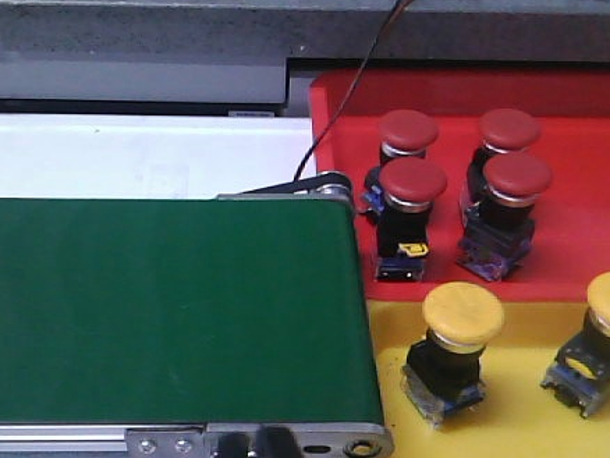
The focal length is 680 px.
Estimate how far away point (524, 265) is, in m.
0.452
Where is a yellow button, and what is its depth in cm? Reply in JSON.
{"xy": [461, 312], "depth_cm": 32.3}
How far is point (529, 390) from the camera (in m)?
0.385
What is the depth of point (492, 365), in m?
0.397
